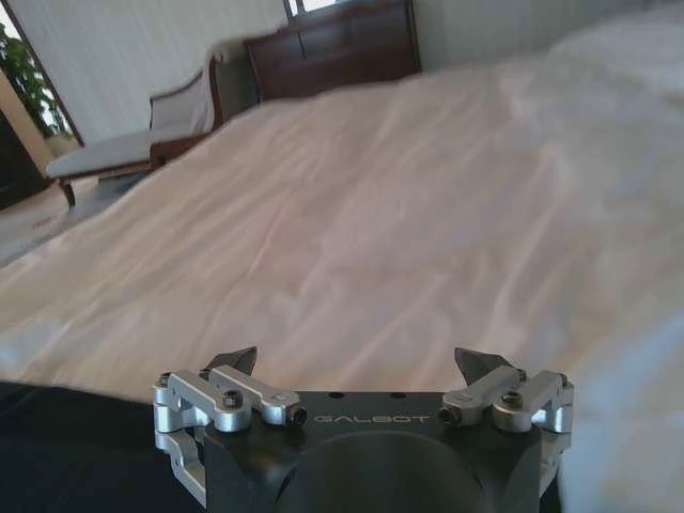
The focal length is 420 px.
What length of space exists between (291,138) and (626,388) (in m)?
0.887

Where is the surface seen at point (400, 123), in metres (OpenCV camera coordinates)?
(0.140, -0.305, 0.928)

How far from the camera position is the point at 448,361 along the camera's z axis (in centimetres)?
33.1

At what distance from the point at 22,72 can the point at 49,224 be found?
250.0 centimetres

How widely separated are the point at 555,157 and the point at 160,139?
123.27 inches

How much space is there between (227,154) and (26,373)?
0.767m

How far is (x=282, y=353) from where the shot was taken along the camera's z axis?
0.378 metres

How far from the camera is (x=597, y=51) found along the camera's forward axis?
103.0 centimetres

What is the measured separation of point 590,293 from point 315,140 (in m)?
0.702

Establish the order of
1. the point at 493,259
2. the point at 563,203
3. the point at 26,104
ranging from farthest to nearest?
the point at 26,104 → the point at 563,203 → the point at 493,259

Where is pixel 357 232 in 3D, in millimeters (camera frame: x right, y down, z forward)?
(26, -36, 533)

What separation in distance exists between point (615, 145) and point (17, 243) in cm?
362.5

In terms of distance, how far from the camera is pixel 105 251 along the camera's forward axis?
2.260 ft

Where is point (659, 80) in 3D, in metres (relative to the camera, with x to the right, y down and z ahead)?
(0.575, -0.322, 0.741)

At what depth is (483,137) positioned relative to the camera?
2.346 ft

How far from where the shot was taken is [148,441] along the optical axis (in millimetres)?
308

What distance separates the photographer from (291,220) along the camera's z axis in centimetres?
59.9

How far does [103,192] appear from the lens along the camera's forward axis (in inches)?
144.08

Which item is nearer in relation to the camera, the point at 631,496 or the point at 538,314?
the point at 631,496

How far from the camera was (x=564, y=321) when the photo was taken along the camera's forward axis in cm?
33.6

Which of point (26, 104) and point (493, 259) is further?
point (26, 104)

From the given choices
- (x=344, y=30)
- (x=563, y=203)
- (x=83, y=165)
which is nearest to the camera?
(x=563, y=203)

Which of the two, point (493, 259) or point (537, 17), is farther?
point (537, 17)
